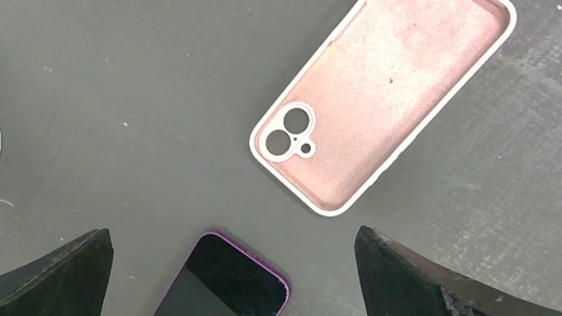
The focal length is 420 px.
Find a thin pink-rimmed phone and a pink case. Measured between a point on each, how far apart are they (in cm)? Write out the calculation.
Thin pink-rimmed phone: at (226, 298), depth ~ 27.6 cm
Pink case: at (426, 25), depth ~ 23.8 cm
Difference across the image ~ 20.0 cm
Depth difference = 27.6 - 23.8 = 3.8 cm
Distance = sqrt(difference across the image**2 + depth difference**2) = sqrt(20.0**2 + 3.8**2) = 20.4 cm
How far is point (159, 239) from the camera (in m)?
0.302
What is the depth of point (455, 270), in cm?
23.7
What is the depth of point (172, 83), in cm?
29.7
